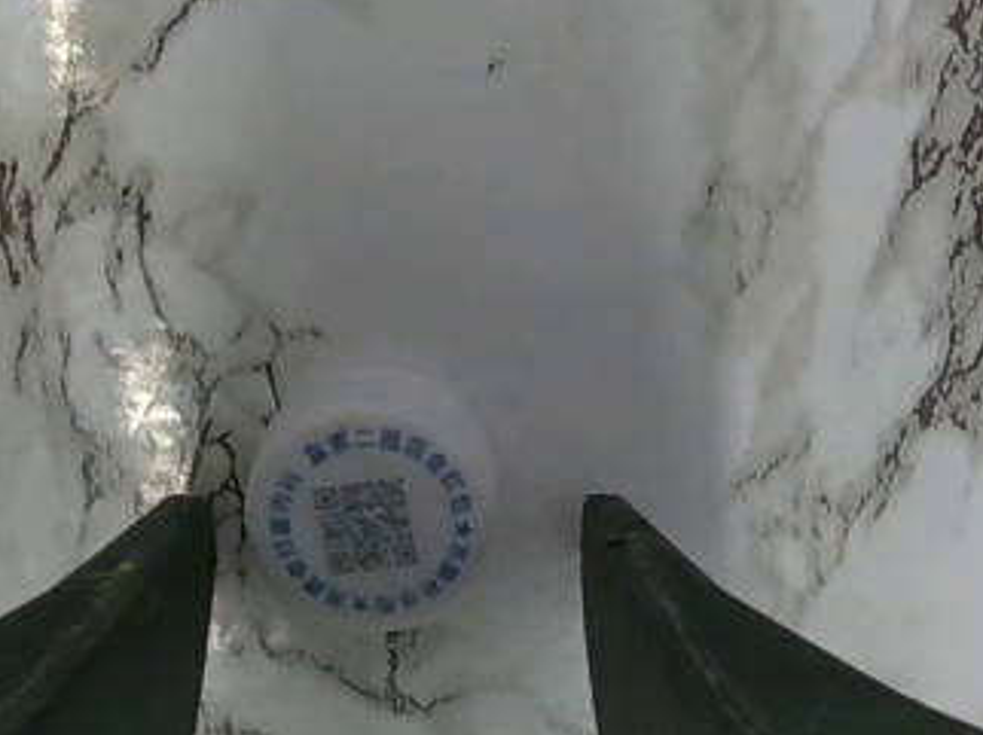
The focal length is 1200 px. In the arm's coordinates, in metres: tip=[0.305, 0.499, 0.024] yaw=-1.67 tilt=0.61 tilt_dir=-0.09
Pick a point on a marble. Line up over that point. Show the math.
Marble: at (834, 59)
Spot straight below the gripper: (395, 521)
Error right in the image ≈ 0.051 m
Error up in the image ≈ 0.055 m
Image right, in the arm's axes = (cos(yaw), sin(yaw)) = (cos(-1.67), sin(-1.67)) = (-0.099, -0.995)
Image up, in the arm's axes = (-sin(yaw), cos(yaw)) = (0.995, -0.099)
Move = error right × image right + error up × image up = 0.051 × (-0.099, -0.995) + 0.055 × (0.995, -0.099) = (0.050, -0.056) m
New position = tip + move = (0.305, 0.499) + (0.050, -0.056) = (0.355, 0.443) m
Length of the move = √(0.050² + (-0.056)²) = 0.075 m
Lined up already (within 0.02 m)? 0.075 ≥ 0.02, so no
